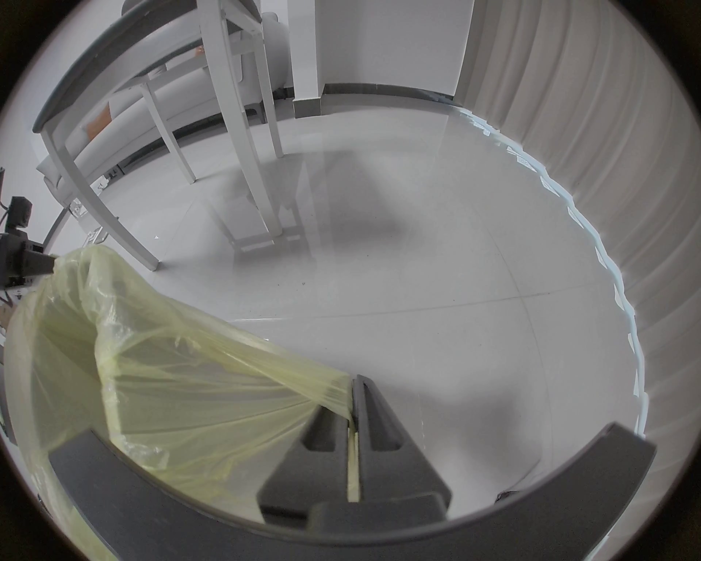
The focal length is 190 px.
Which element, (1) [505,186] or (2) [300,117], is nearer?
(1) [505,186]

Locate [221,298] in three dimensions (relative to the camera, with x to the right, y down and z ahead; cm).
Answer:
(-23.1, 3.0, 29.9)

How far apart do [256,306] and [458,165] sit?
29.19 inches

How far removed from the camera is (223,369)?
194 millimetres

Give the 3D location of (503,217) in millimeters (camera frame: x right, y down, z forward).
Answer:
(420, -174, 418)

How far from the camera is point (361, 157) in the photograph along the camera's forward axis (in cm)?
53.1

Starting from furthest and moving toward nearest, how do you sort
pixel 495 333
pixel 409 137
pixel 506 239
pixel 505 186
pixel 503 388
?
pixel 409 137, pixel 505 186, pixel 506 239, pixel 495 333, pixel 503 388

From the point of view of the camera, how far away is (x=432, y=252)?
35.0 centimetres

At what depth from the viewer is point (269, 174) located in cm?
48.8

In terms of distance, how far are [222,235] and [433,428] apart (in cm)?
53.1

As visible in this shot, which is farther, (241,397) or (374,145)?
(374,145)

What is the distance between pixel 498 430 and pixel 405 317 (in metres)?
0.24

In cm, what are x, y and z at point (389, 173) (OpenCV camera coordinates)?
(10.9, -30.3, 48.5)

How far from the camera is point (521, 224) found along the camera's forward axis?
413 millimetres

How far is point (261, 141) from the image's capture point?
629mm

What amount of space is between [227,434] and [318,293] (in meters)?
0.23

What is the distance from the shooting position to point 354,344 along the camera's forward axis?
0.27 m

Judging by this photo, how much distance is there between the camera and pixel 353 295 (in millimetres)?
305

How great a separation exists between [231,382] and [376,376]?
0.19 m

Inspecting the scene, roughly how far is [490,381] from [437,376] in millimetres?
95

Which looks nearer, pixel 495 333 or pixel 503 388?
pixel 503 388

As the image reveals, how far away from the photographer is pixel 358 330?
0.28 meters

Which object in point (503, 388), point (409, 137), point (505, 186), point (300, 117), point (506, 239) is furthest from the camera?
point (300, 117)
